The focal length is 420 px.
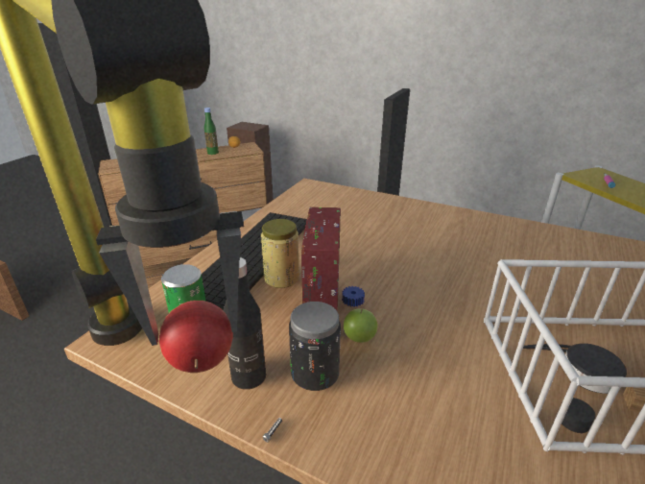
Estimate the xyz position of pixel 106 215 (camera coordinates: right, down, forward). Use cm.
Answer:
(-126.1, -15.2, 240.3)

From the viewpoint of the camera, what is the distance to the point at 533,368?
0.658m

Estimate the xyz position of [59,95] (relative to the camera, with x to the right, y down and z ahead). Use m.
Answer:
(-0.403, -0.224, 0.630)

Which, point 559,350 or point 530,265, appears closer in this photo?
point 559,350

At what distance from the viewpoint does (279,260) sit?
0.897 m

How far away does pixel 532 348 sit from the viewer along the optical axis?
0.786 m

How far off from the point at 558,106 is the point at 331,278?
2.335 meters

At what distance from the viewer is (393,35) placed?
2.620 meters

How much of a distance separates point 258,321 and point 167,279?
9.26 inches

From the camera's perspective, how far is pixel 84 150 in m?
2.217

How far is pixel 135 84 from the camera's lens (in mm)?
281

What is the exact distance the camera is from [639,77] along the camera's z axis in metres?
2.272

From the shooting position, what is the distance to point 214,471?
1514 millimetres

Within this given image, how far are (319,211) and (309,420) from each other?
1.232 ft

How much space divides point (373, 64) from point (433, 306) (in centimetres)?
225.2

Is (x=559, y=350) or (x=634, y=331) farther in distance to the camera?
(x=634, y=331)

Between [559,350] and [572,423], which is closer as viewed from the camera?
[559,350]
